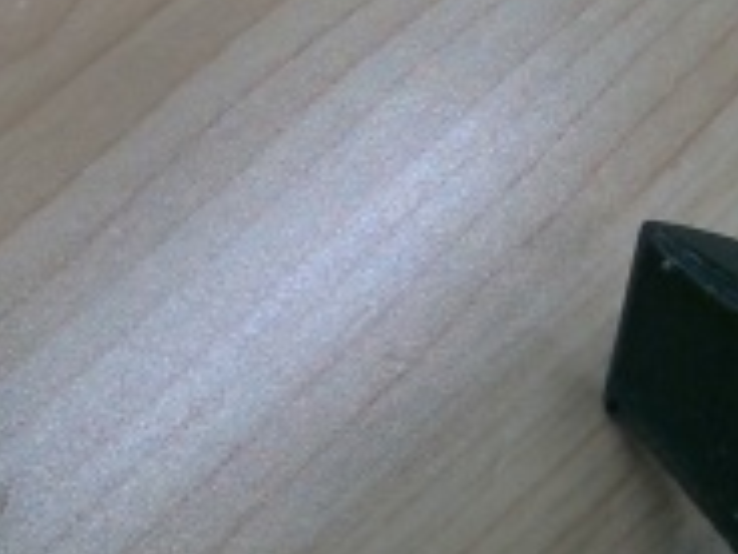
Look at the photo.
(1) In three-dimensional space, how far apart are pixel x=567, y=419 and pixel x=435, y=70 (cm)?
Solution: 5.1 cm
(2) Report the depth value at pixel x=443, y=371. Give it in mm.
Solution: 108 mm
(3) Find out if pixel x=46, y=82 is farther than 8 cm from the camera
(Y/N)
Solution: Y
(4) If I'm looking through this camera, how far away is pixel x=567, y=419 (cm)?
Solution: 10.8 cm
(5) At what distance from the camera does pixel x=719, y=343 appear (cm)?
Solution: 8.5 cm
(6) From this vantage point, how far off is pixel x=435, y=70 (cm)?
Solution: 12.7 cm
